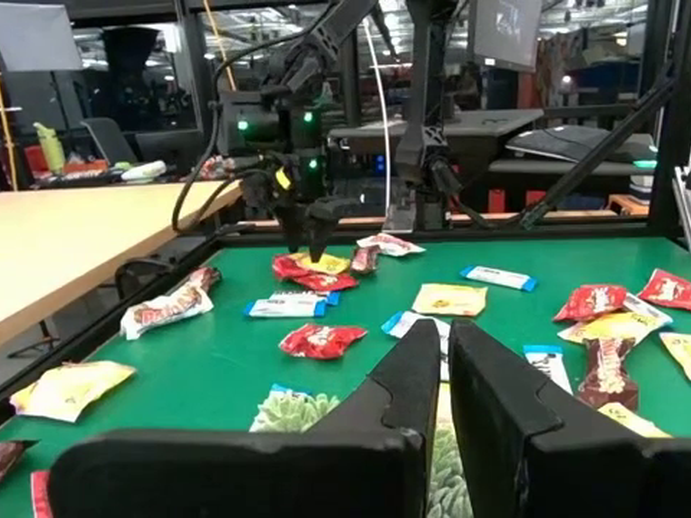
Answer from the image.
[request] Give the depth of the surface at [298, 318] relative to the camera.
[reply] 52.8 centimetres.
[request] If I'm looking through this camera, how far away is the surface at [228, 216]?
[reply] 114.8 centimetres.
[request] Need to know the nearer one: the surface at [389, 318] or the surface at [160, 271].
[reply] The surface at [389, 318].
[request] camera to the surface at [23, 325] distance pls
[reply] 57.6 centimetres.
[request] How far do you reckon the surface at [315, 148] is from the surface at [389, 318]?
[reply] 24.2 centimetres.
